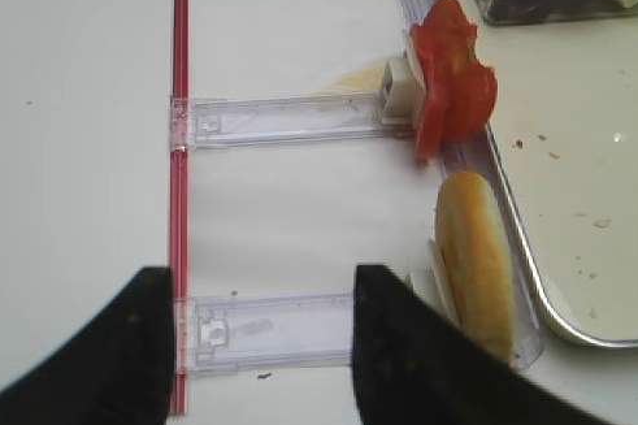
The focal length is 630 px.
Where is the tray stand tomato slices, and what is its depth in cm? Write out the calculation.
Position in the image: (452, 77)
Edge pixels: (422, 79), (494, 76)
Size in the image = sqrt((494 - 422)^2 + (79 - 76)^2) = 72 px
Actual size: about 3.8 cm
Distance = focal length * actual size / size in the image = 630 * 3.8 / 72 = 33.2 cm
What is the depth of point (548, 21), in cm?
44.8
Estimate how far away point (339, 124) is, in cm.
40.6
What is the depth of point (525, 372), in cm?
31.9
